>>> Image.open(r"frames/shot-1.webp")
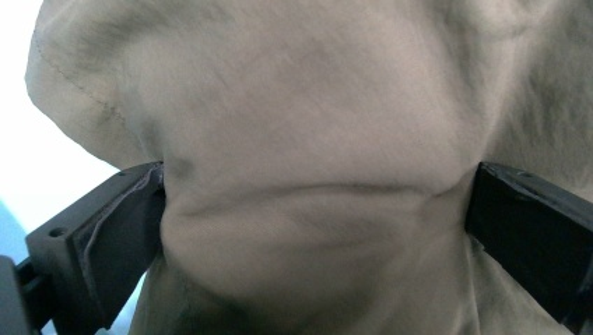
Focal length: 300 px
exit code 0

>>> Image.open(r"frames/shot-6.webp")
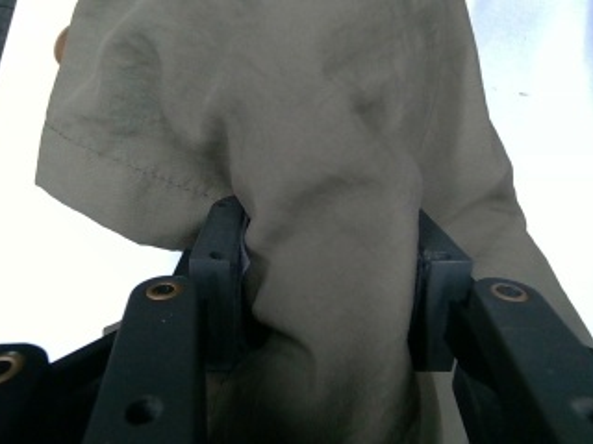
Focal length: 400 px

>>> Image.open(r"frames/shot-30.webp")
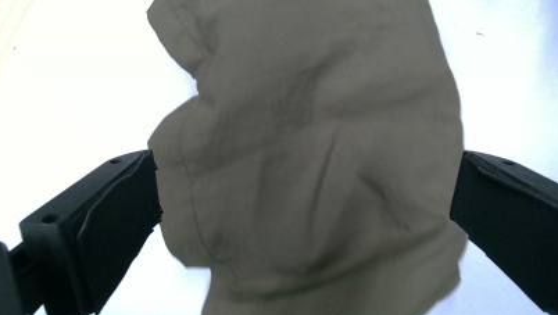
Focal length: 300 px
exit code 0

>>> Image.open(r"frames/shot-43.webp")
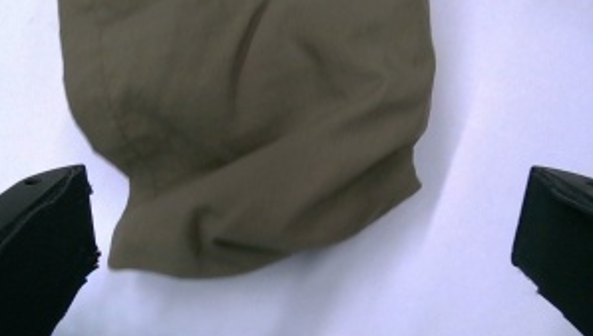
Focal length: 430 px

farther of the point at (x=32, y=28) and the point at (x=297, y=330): the point at (x=32, y=28)
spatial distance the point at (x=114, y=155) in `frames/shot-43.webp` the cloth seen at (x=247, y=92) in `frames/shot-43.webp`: 2.8 in
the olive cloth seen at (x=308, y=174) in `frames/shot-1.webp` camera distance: 3.0 in
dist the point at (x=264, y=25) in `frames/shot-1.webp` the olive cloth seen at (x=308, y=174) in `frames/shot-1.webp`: 1.6 in
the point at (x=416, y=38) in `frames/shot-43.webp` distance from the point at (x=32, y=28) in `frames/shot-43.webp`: 9.5 in
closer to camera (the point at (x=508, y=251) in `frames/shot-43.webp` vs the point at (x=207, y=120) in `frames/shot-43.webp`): the point at (x=207, y=120) in `frames/shot-43.webp`
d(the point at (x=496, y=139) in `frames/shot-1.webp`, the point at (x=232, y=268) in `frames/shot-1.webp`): 3.4 in
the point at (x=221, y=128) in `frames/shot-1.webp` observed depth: 3.1 in
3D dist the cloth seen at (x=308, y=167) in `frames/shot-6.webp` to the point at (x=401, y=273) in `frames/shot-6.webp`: 1.1 in
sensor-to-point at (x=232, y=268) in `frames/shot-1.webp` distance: 3.1 in
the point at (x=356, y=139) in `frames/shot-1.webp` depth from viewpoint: 3.1 in
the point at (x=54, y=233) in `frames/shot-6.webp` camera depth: 12.6 in
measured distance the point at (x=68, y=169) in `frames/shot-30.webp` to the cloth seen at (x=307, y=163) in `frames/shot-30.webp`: 7.4 in
